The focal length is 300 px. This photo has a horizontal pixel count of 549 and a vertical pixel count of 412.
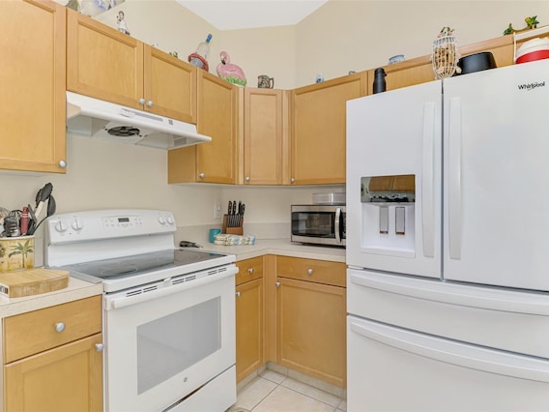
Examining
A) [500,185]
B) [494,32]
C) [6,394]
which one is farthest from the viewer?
[494,32]

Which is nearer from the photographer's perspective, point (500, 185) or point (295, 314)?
point (500, 185)

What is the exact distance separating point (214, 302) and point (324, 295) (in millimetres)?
708

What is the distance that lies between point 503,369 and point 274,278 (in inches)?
51.9

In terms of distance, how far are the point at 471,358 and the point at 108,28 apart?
2.27 metres

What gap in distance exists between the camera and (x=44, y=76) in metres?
1.31

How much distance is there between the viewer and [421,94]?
1.40 meters

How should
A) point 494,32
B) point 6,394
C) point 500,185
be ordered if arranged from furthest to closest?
point 494,32
point 500,185
point 6,394

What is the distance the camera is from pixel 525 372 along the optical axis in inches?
45.2

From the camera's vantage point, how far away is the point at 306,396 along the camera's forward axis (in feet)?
6.55

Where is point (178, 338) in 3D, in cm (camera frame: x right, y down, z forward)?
(-47, 66, 150)

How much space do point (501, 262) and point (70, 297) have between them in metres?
1.66

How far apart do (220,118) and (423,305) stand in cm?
172

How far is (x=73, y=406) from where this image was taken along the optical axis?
3.73 ft

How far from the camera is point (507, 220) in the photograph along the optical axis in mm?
1192

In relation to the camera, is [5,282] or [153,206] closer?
[5,282]

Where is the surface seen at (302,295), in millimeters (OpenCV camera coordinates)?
(187, 604, 2051)

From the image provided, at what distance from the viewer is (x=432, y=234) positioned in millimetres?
1348

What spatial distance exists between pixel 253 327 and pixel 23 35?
6.41 feet

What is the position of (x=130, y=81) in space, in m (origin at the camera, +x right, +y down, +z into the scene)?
(-0.78, -0.67, 1.64)

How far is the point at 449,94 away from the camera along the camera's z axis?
132 centimetres

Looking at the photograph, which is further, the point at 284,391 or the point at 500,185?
the point at 284,391

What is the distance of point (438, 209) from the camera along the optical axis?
1.34 metres
